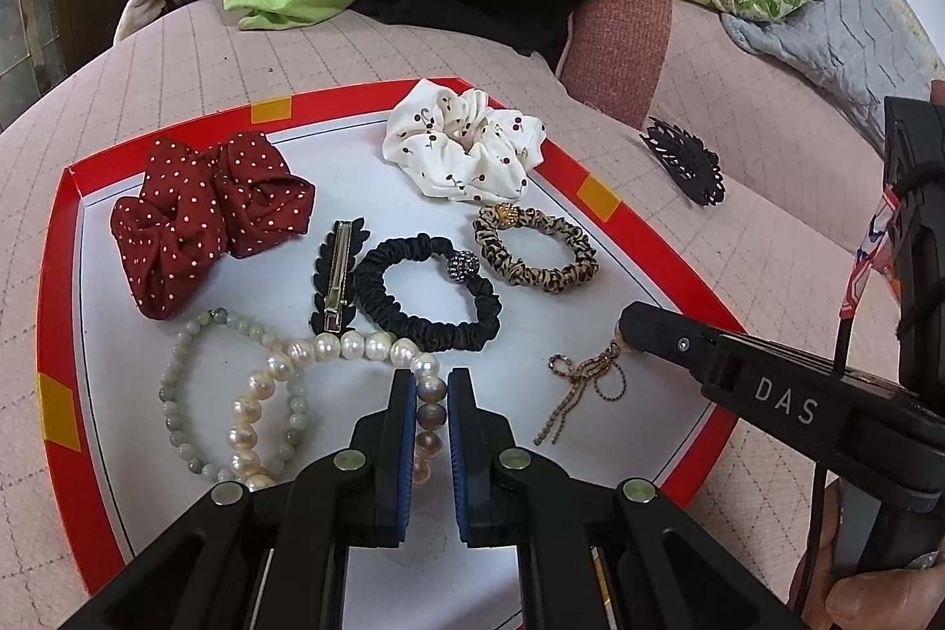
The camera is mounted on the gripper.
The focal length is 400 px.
To avoid crossing, the arm entering from the image's right edge should take which object, the white scrunchie at (462,149) or the red bow?

the white scrunchie

Looking from the camera, where would a wedge on the red bow stop it from drifting sideways into the white scrunchie at (462,149), left or right?

right

